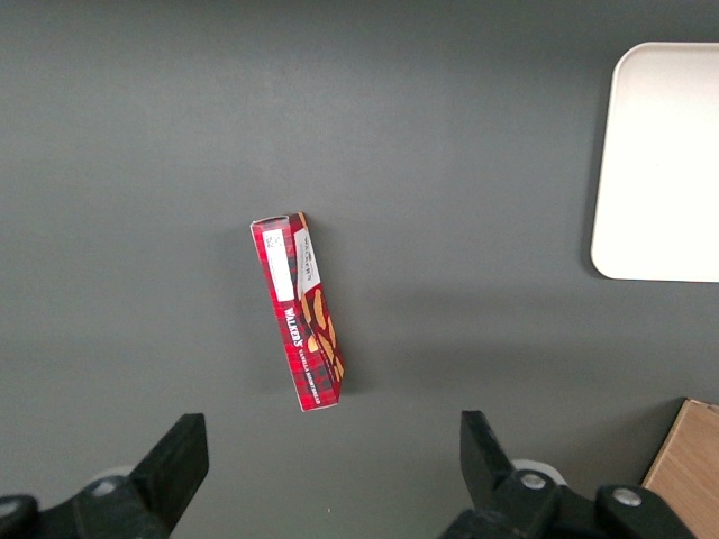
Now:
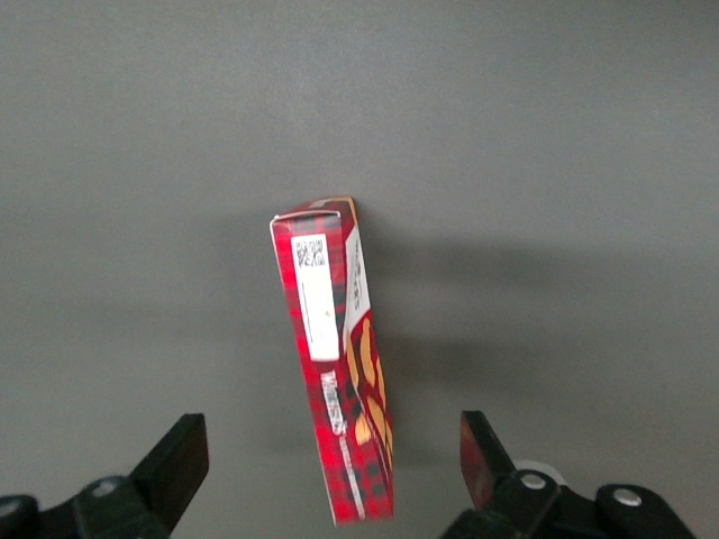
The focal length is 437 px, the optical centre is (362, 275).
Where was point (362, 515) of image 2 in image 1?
[318, 403]
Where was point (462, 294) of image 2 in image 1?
[379, 269]
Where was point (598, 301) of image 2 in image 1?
[465, 267]
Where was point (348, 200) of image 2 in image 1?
[299, 213]
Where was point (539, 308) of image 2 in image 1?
[429, 274]
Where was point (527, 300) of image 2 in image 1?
[420, 269]
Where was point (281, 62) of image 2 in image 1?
[255, 133]
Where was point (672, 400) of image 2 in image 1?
[523, 330]
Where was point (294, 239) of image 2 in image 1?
[264, 233]
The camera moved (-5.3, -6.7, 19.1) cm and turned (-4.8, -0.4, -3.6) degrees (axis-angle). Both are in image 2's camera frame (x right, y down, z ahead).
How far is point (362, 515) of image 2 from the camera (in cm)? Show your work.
Match in image 1: (318, 403)
Lens distortion: small
Without the rotation = (318, 403) rotated by (4.8, 0.4, 3.6) degrees = (315, 361)
Disparity in y = 361 - 515 = -154 px
Pixels from centre = 361 - 275 = 86 px
Depth = (focal length * move down - pixels from centre * move ahead) / disparity = (437 * (-6.7) - 86 * 19.1) / (-154) = (-2927.9 - 1642.6) / (-154) = -4570.5 / (-154) = 29.7 cm
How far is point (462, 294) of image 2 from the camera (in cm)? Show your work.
Match in image 1: (379, 269)
Lens distortion: small
Without the rotation = (379, 269) rotated by (4.8, 0.4, 3.6) degrees = (384, 233)
Disparity in x = 384 - 462 = -78 px
Pixels from centre = 384 - 362 = 22 px
Depth = (focal length * move right - pixels from centre * move ahead) / disparity = (437 * (-5.3) - 22 * 19.1) / (-78) = (-2316.1 - 420.2) / (-78) = -2736.3 / (-78) = 35.1 cm
